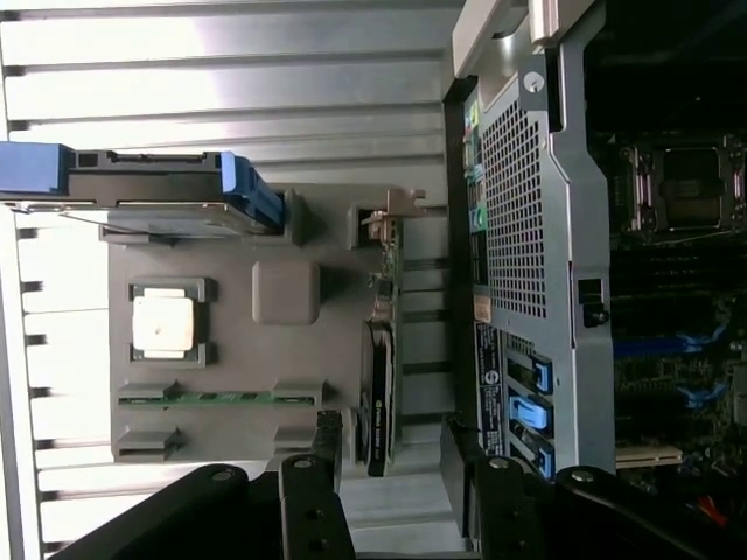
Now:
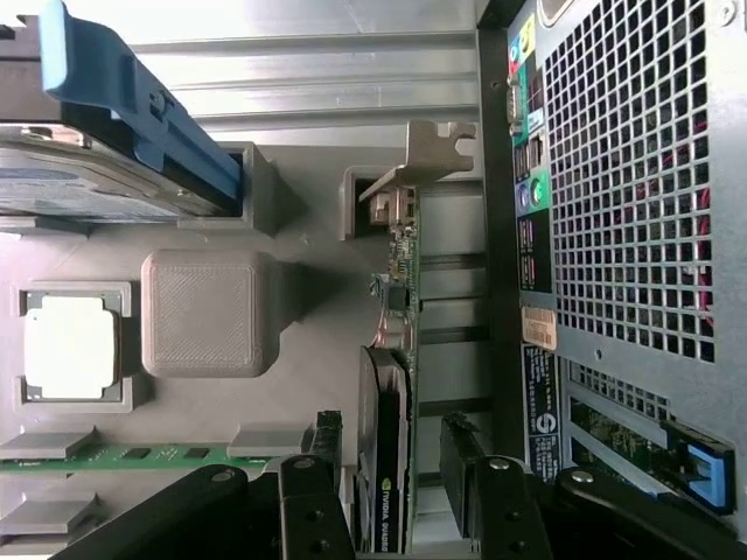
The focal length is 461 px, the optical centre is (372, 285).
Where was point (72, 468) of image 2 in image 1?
[168, 403]
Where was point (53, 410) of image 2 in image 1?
[150, 366]
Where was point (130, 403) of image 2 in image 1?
[203, 361]
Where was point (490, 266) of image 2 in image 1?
[452, 268]
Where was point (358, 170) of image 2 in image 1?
[361, 204]
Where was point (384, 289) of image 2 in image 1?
[377, 283]
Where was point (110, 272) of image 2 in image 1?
[189, 271]
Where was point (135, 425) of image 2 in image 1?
[205, 378]
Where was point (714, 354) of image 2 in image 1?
[546, 314]
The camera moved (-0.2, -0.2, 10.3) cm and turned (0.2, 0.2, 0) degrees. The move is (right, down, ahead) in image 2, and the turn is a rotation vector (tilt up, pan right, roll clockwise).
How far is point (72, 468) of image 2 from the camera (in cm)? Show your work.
In image 1: (168, 403)
Lens distortion: small
Corrected for the turn = (168, 403) rotated by (-0.2, -0.2, 0) degrees = (166, 405)
Shift in x = 166 - 72 = 94 px
Pixels from centre = 166 - 372 = -206 px
Depth = (focal length × move right - pixels from centre × move ahead) / shift = (461 × (-0.2) - (-206) × 10.3) / 94 = (-92.2 - (-2121.8)) / 94 = 2029.6 / 94 = 21.6 cm
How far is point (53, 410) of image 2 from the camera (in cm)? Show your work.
In image 1: (150, 366)
Lens distortion: small
Corrected for the turn = (150, 366) rotated by (-0.2, -0.2, 0) degrees = (148, 368)
Shift in x = 148 - 53 = 95 px
Pixels from centre = 148 - 372 = -224 px
Depth = (focal length × move right - pixels from centre × move ahead) / shift = (461 × (-0.2) - (-224) × 10.3) / 95 = (-92.2 - (-2307.2)) / 95 = 2215 / 95 = 23.3 cm
